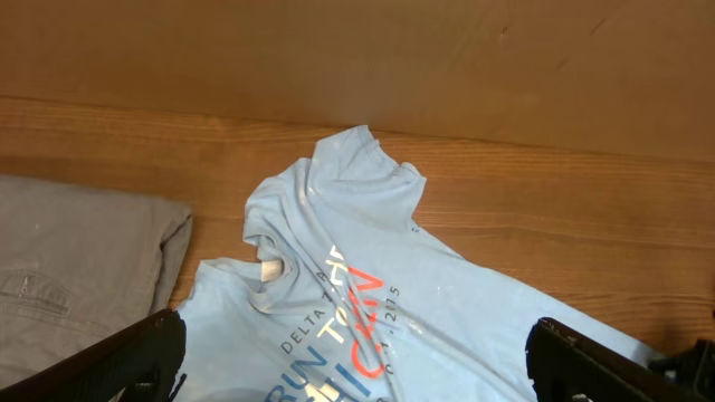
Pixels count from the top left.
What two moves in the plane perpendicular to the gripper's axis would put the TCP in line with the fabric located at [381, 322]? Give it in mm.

Right 30 millimeters and down 292 millimeters.

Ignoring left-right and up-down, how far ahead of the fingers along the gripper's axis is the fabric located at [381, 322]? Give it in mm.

About 301 millimeters.

